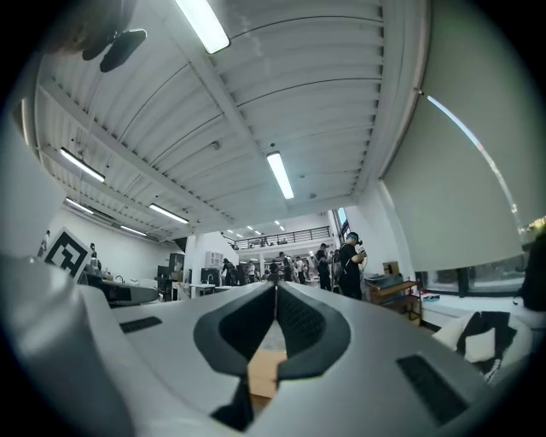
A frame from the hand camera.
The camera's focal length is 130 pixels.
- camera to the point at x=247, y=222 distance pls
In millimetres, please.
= 3925
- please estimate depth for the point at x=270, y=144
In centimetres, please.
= 175.9
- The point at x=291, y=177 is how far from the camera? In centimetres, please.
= 247.4
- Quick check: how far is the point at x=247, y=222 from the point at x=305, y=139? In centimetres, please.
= 287.8
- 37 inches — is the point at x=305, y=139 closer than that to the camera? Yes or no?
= No.
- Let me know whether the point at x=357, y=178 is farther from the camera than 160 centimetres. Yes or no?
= Yes.
